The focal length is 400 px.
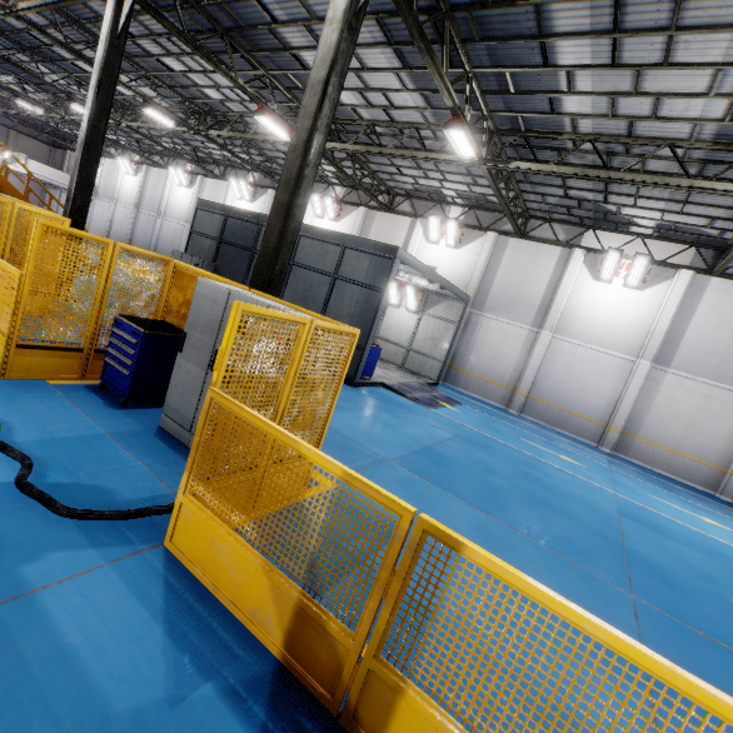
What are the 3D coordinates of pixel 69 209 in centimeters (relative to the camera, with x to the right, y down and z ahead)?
(-793, -419, 1052)

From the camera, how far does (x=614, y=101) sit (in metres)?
9.93

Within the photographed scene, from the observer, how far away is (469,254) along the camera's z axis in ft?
68.1

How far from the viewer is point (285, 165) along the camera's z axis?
22.3ft

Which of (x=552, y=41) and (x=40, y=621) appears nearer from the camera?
(x=40, y=621)

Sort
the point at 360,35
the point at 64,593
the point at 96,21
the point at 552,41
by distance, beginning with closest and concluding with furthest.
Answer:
the point at 64,593
the point at 552,41
the point at 360,35
the point at 96,21

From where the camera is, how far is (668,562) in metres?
7.25

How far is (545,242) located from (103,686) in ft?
68.7

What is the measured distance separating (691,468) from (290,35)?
68.2 ft

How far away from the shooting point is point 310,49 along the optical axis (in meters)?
11.8

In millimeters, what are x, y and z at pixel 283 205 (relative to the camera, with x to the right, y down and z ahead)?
(-1423, -2739, 6789)

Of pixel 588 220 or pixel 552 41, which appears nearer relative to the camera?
pixel 552 41

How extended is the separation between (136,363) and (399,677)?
17.0ft

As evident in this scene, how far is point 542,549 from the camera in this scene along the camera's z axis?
6002 millimetres

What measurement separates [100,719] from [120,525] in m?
1.68

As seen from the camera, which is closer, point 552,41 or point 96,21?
point 552,41

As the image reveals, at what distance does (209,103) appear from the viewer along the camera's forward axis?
18.9 metres

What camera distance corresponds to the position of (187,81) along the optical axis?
680 inches

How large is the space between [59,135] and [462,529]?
5777cm

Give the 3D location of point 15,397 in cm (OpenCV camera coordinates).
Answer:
(-453, 39, 508)

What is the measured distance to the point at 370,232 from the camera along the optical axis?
2373 centimetres

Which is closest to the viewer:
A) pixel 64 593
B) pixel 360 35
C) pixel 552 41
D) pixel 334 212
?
pixel 64 593

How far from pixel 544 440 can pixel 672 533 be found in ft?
19.6
